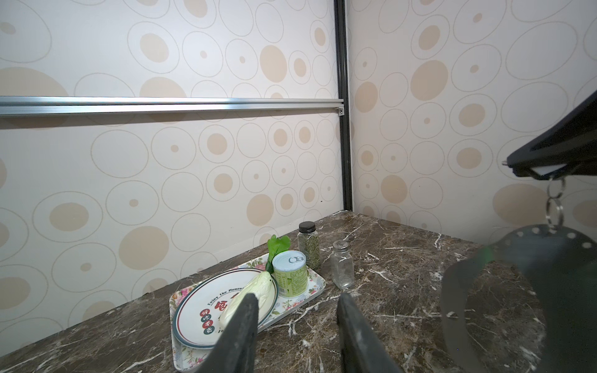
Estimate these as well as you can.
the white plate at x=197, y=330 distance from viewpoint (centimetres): 37.2
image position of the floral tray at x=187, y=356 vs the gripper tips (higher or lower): lower
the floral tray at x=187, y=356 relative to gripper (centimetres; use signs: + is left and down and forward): (+16.8, +28.3, +12.2)
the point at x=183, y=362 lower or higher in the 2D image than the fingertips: lower
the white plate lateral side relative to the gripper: left
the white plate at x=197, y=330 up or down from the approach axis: down
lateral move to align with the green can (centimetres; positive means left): +1.0
